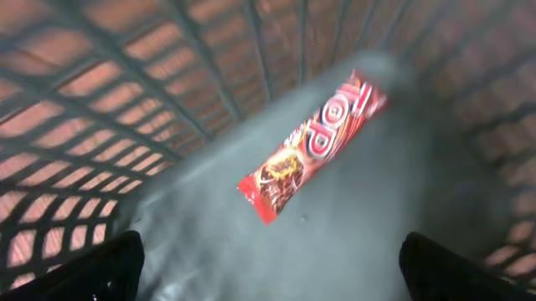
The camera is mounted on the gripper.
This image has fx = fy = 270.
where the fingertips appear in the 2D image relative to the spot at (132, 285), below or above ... above
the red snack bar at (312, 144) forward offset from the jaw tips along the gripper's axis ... 0.176 metres
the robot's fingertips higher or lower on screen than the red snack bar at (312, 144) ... lower
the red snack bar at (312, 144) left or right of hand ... right
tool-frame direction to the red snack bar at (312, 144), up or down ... down
